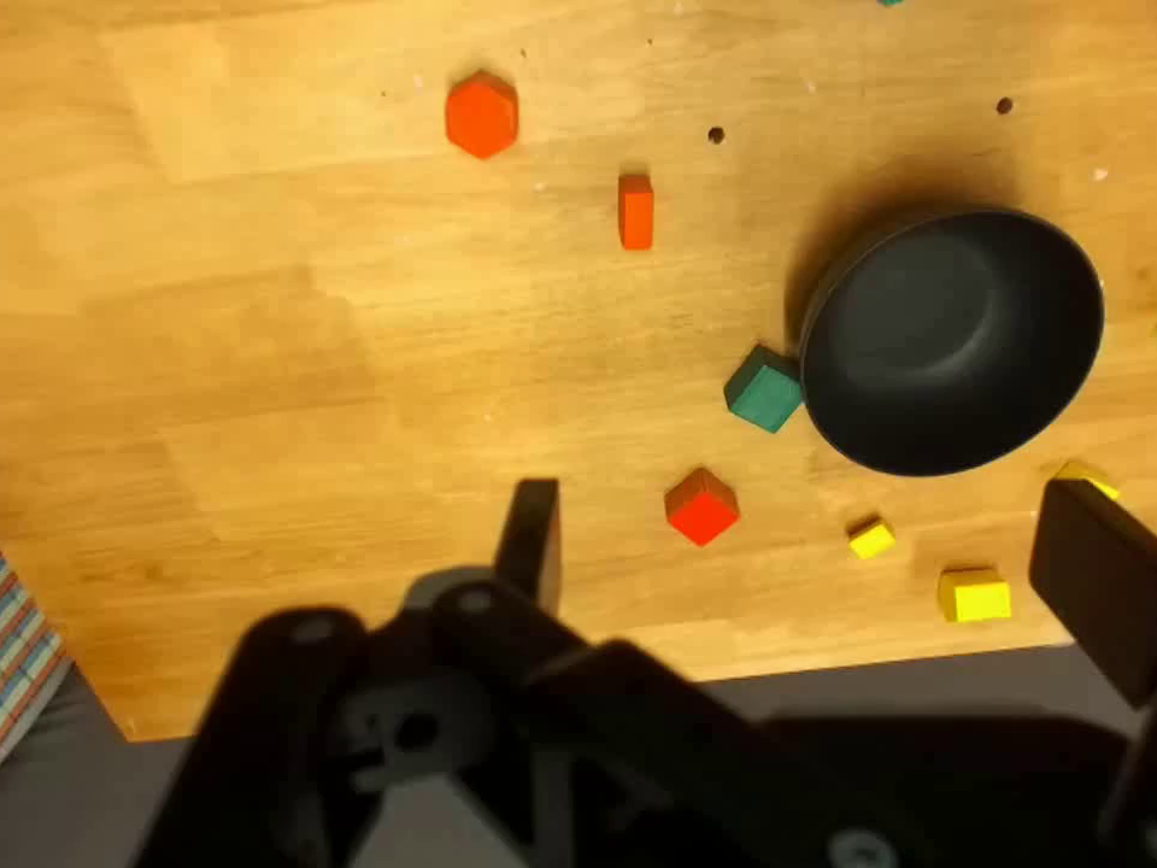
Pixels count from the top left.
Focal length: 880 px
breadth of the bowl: 18 centimetres.
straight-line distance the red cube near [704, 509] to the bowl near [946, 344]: 19 centimetres.
